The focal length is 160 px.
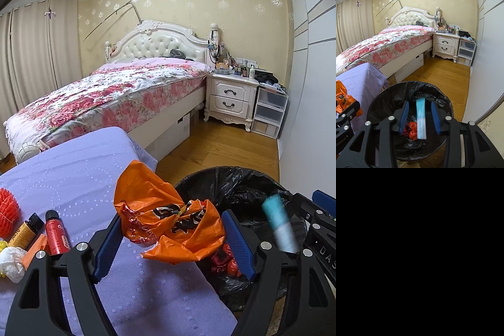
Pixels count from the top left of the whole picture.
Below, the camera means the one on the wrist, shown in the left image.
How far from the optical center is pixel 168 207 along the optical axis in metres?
0.103

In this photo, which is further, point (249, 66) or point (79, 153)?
point (249, 66)

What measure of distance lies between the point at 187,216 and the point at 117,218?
47mm

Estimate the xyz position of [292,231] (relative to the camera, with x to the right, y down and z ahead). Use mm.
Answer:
(229, 115, 207)

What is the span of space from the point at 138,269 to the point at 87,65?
3495mm

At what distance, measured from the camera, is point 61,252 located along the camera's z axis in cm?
11.0

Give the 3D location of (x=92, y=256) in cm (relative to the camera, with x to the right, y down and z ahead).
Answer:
(-3.8, 4.4, 6.4)

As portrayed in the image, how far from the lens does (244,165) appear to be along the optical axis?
1.153 metres

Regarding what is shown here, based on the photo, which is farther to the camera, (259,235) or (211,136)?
(211,136)

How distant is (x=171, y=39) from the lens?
1569 mm

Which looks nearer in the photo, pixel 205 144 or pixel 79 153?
pixel 79 153

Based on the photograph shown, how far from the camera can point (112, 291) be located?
0.333ft

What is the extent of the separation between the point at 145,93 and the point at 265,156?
44.11 inches

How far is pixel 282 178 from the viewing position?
0.908 metres

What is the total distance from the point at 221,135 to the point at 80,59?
2.924m

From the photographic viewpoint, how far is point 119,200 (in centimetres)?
10.4

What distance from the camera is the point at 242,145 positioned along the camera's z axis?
1367mm
